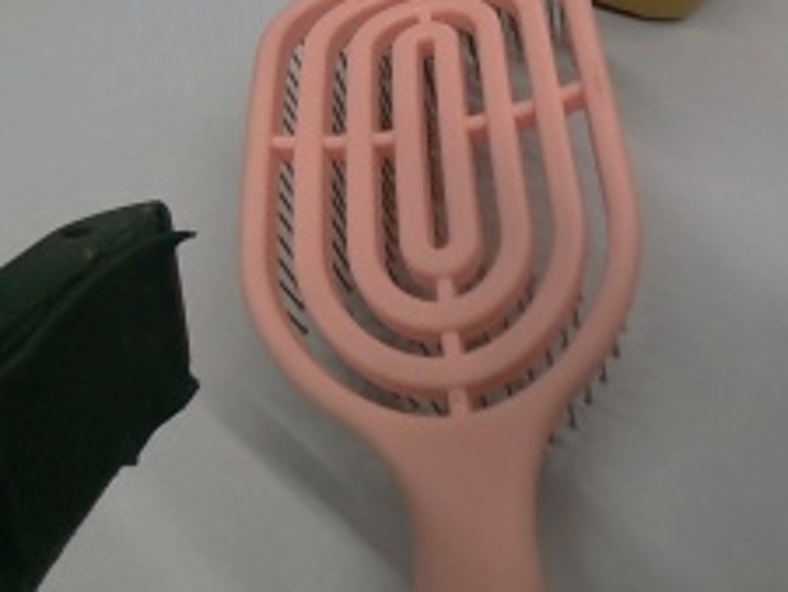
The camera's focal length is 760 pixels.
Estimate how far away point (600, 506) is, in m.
0.144
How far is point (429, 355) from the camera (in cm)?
13.4
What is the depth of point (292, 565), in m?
0.139
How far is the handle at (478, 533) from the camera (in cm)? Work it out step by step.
Actual size ≈ 1.9 cm
Endpoints: (414, 538), (533, 530)
Size in pixels = √((533 − 414)² + (538 − 530)²) = 119 px
Depth = focal length × actual size / size in pixels = 760 × 1.9 / 119 = 12.1 cm
